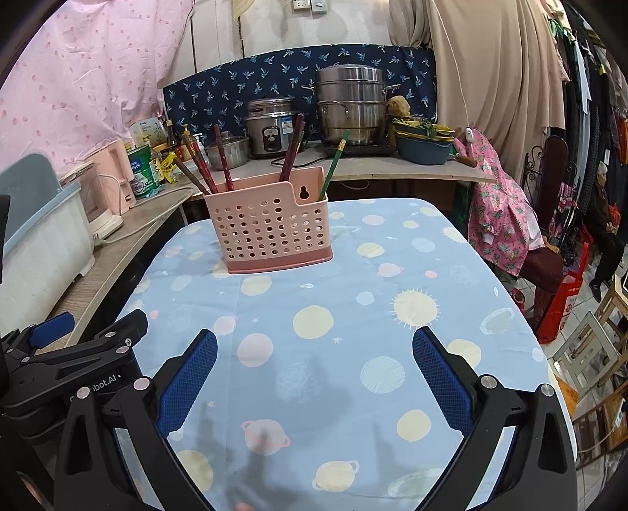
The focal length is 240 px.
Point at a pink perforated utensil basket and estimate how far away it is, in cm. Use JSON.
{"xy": [269, 224], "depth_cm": 36.0}
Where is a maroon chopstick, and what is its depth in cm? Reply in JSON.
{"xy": [289, 162], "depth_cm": 35.3}
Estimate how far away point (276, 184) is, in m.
0.322
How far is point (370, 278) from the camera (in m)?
0.363
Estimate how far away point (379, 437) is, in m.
0.184
